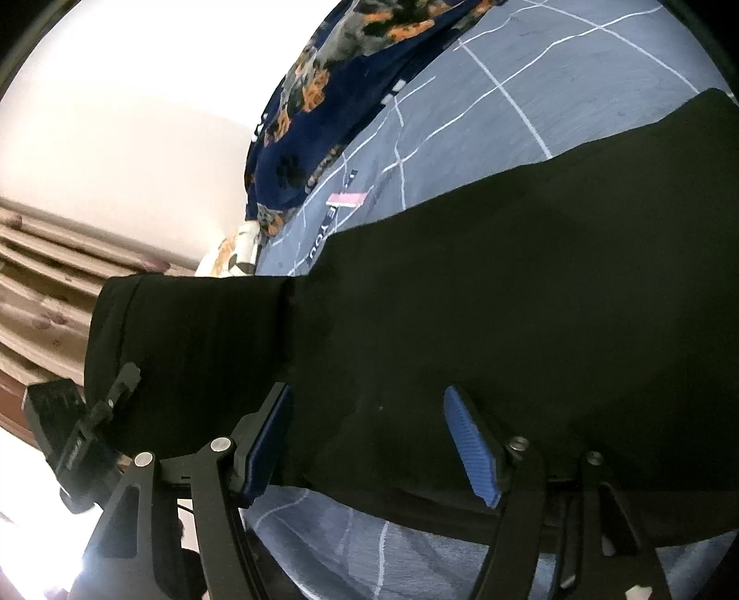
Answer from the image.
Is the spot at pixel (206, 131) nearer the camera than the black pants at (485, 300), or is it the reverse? the black pants at (485, 300)
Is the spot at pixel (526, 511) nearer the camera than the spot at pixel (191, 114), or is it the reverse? the spot at pixel (526, 511)
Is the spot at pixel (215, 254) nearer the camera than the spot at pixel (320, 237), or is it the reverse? the spot at pixel (320, 237)
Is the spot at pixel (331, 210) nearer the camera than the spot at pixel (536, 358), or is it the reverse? the spot at pixel (536, 358)
